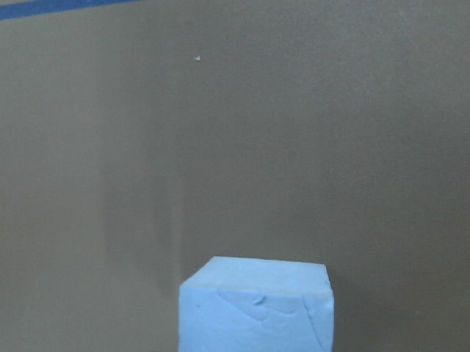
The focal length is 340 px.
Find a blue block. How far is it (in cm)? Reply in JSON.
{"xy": [244, 304], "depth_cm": 12.7}
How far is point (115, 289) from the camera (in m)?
0.20
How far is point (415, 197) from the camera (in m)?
0.17
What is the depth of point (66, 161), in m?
0.21
